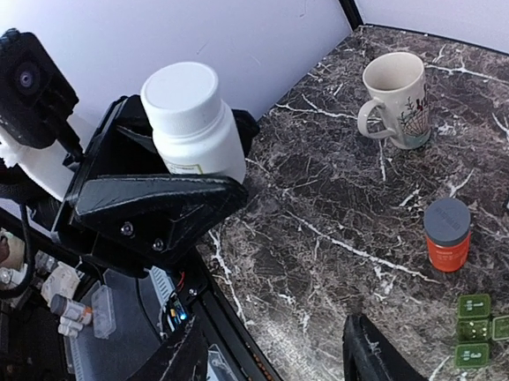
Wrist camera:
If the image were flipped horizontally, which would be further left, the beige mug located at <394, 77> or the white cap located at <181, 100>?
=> The beige mug
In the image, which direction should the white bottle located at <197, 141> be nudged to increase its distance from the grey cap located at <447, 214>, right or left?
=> Left
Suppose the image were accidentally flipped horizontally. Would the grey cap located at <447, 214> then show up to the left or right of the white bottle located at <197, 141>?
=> Left
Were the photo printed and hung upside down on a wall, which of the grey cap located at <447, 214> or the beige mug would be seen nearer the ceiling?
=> The grey cap
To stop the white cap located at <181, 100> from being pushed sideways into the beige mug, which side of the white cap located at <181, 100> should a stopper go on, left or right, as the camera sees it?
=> Right
